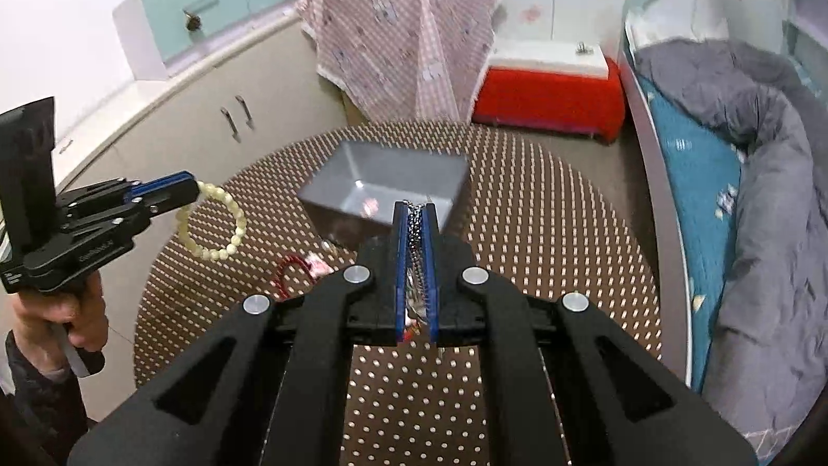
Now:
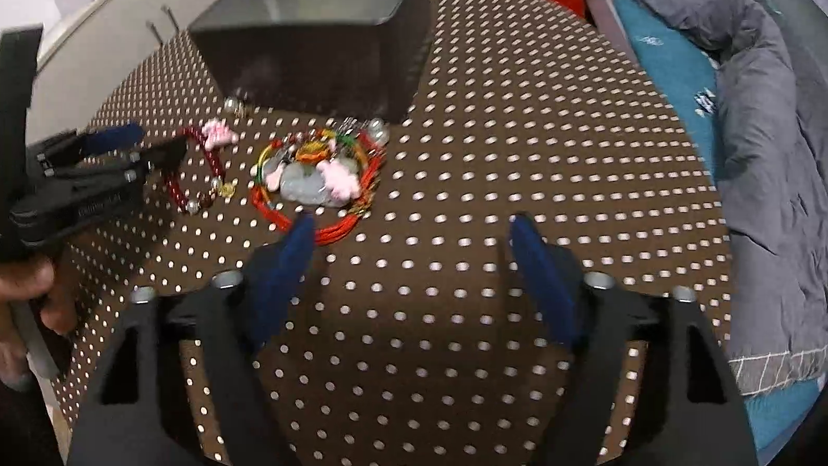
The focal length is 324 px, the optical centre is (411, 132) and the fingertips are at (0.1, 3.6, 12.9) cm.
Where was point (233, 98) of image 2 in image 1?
[328, 242]
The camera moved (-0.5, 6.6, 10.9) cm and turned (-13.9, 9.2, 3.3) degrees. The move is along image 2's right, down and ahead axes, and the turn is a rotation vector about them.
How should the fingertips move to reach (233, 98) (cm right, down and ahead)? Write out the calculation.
In image 1: (328, 242)
Lens distortion: too large to triangulate
Depth ≈ 20.4 cm
Right of the camera ≈ -12.7 cm
Down from the camera ≈ -2.4 cm
Offset = (right, down, depth) − fingertips = (-12.7, -2.4, 20.4) − (0.1, 3.6, 12.9) = (-12.8, -6.0, 7.5) cm
Would the fingertips close on that exact spot? no
